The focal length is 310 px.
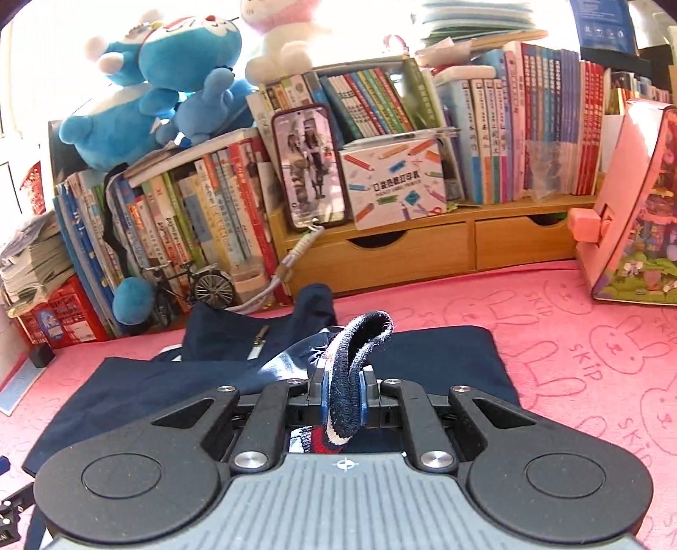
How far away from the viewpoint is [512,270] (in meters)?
0.395

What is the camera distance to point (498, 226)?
37.8 cm

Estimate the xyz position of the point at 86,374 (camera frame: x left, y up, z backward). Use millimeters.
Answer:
(422, -135, -378)

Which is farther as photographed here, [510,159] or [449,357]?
[510,159]

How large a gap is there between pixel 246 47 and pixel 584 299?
1.953 feet

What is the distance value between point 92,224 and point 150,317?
184mm

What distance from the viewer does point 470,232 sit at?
0.387m

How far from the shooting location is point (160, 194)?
397 mm

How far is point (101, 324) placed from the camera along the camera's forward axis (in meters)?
0.449

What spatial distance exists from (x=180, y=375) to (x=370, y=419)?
271mm

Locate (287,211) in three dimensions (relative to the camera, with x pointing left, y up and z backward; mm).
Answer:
(78, 107, -410)

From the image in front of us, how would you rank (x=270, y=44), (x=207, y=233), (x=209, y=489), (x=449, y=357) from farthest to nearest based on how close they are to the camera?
1. (x=207, y=233)
2. (x=270, y=44)
3. (x=449, y=357)
4. (x=209, y=489)

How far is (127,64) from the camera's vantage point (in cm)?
27.8

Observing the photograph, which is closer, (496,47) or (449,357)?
(449,357)

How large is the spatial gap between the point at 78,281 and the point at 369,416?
564 millimetres

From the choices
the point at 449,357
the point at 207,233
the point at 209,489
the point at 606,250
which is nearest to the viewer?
the point at 209,489

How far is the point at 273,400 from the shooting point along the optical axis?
82 millimetres

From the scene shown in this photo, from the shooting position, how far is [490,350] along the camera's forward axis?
0.831 feet

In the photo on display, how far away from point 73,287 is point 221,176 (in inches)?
13.07

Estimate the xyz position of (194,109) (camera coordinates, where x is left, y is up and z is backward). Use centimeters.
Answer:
(20.5, 24.6, -34.4)

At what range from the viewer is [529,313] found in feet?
1.067

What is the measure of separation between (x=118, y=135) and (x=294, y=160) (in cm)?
27.3

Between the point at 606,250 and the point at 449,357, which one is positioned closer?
the point at 449,357
